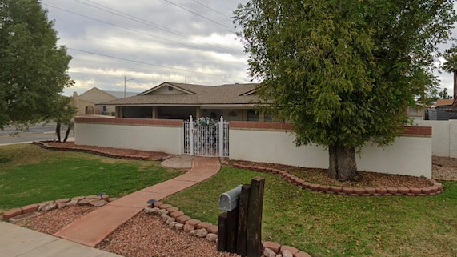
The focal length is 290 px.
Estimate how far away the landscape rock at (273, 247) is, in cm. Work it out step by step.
Endpoints: (263, 242), (280, 249)
Actual size: about 23.6 cm
Size in pixels = sqrt((280 - 263)^2 + (249 - 242)^2) = 18 px
Distance from the camera = focal length * actual size / size in pixels = 290 * 23.6 / 18 = 380.2 cm
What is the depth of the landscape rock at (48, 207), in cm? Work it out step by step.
Endpoints: (39, 209), (56, 204)
Actual size: about 34.4 cm
Size in pixels = sqrt((56 - 39)^2 + (209 - 204)^2) = 18 px
Distance from the camera = focal length * actual size / size in pixels = 290 * 34.4 / 18 = 554.2 cm
